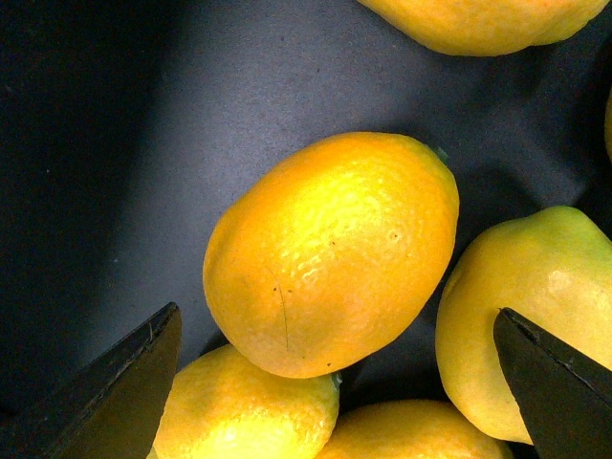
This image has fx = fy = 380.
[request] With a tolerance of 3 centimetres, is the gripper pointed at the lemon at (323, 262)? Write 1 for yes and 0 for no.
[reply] 1
